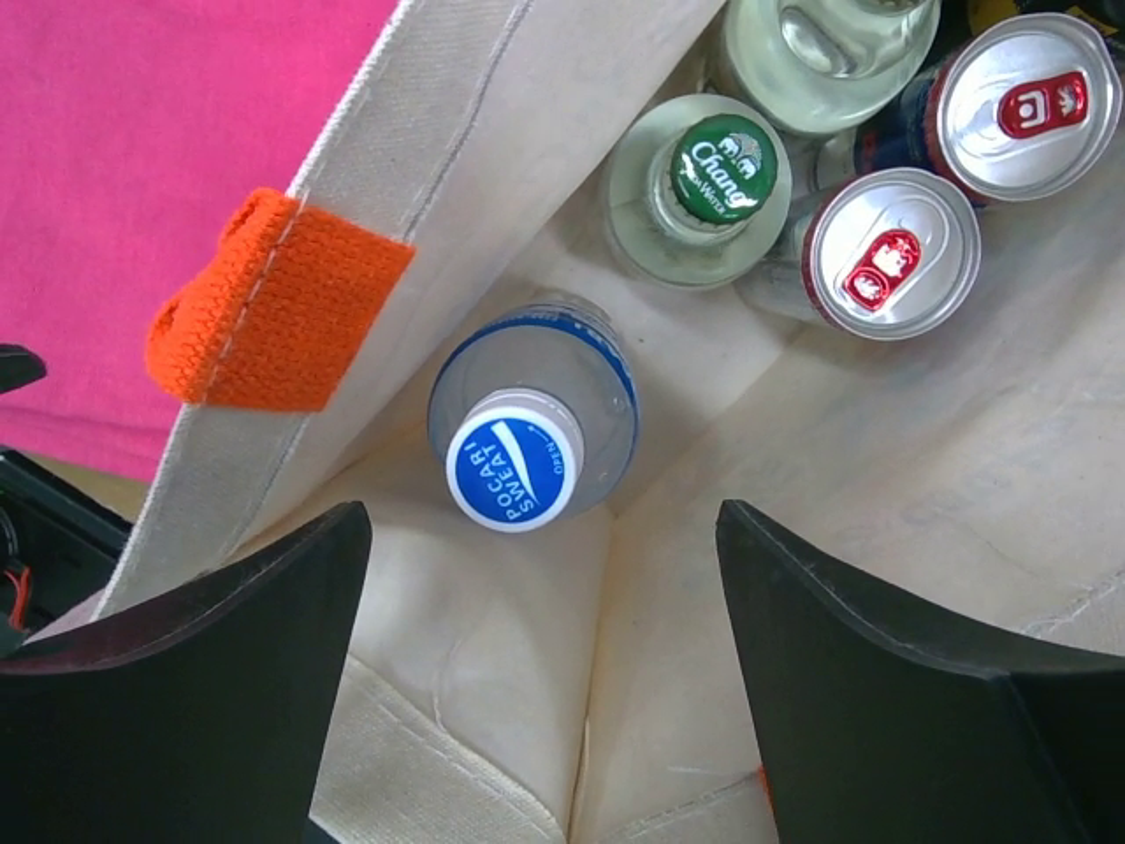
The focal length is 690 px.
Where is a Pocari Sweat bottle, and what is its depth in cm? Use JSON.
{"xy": [533, 403], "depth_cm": 15.7}
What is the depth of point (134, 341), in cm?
33.7
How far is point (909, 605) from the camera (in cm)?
8.7
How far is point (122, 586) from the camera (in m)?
0.126
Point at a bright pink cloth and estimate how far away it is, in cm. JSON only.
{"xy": [150, 113], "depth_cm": 31.4}
